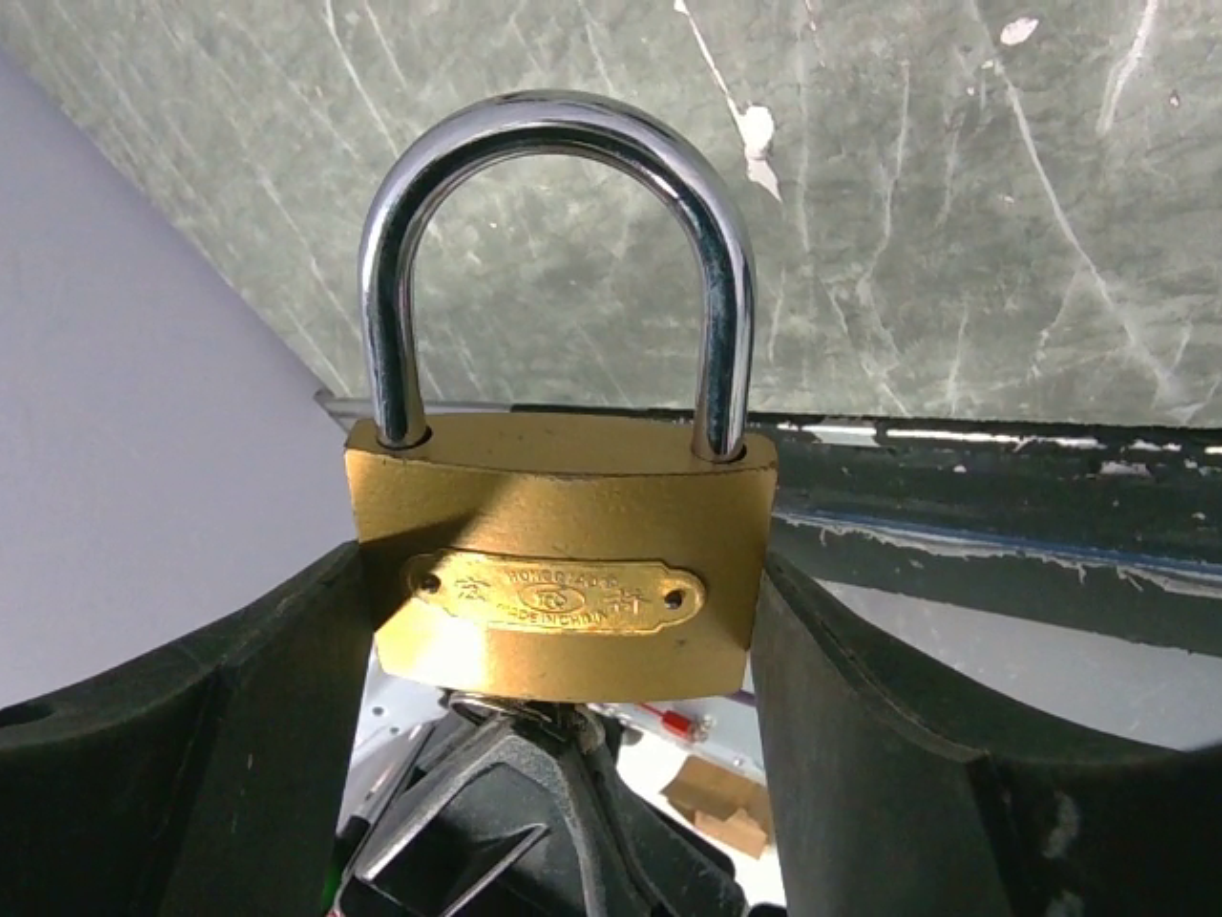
Do you know how wide the brass padlock at column 560, row 533 is?
A. 0.056 m
B. 0.032 m
A.
What's the z-distance of the brass padlock at column 560, row 533 from the camera?
A. 0.128 m
B. 0.074 m
A.
Longest visible extent of the brass padlock at column 560, row 533?
A. 0.143 m
B. 0.065 m
C. 0.096 m
D. 0.211 m
C.
